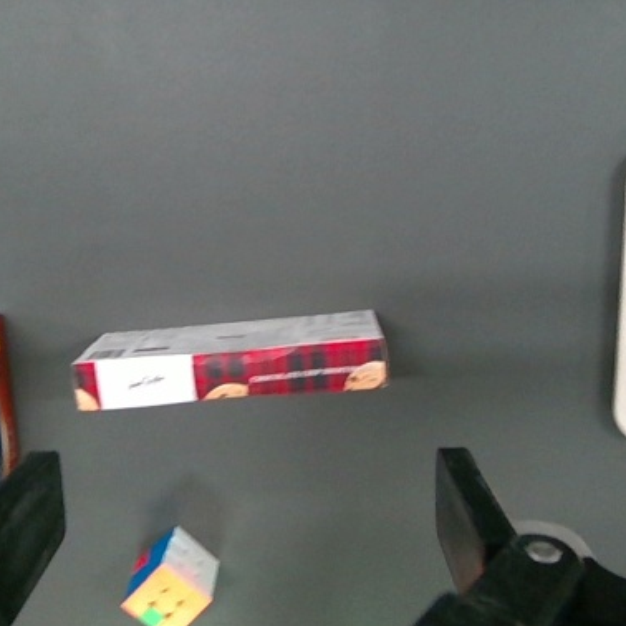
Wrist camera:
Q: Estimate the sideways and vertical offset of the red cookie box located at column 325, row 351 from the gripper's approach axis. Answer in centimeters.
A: 3.9 cm to the right and 7.8 cm down
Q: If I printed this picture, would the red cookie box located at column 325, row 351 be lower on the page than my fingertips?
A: no
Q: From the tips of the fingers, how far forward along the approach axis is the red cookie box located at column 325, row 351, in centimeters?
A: 30.6 cm
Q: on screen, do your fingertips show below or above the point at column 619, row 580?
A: above
